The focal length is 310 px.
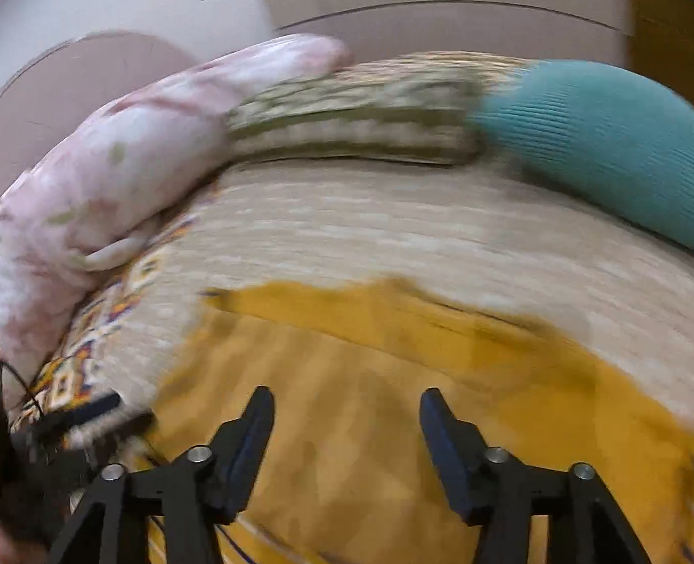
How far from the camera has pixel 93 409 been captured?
0.618 ft

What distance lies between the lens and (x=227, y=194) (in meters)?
0.468

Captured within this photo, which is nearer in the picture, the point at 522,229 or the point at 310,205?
the point at 522,229

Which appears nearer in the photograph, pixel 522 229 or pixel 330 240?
pixel 522 229

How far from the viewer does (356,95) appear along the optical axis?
1.216 ft

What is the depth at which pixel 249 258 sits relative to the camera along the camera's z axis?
1.124ft

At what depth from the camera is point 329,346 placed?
22.6 cm

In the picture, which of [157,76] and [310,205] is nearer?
[310,205]

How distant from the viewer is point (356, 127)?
1.174ft

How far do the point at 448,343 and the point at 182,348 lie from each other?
0.749 feet

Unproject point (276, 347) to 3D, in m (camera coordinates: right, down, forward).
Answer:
(-0.054, 0.050, 0.232)

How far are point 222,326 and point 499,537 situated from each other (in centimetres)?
25.6

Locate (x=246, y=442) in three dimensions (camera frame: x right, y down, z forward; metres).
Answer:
(-0.030, 0.048, 0.081)

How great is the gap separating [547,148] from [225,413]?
0.353 metres

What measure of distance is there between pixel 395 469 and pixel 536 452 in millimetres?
88

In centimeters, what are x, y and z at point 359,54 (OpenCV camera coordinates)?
(7.8, -143.6, 158.2)

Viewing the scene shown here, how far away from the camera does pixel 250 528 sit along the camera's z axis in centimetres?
14.4

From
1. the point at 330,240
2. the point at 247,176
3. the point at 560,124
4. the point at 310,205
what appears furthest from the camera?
the point at 247,176

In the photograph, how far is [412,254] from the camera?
288mm

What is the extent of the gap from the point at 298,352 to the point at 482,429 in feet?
0.461

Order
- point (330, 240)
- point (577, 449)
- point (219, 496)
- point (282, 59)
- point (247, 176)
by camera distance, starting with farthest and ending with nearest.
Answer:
point (282, 59) → point (247, 176) → point (330, 240) → point (577, 449) → point (219, 496)

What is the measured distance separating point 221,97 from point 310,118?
23.7cm

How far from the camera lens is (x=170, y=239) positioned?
446 mm
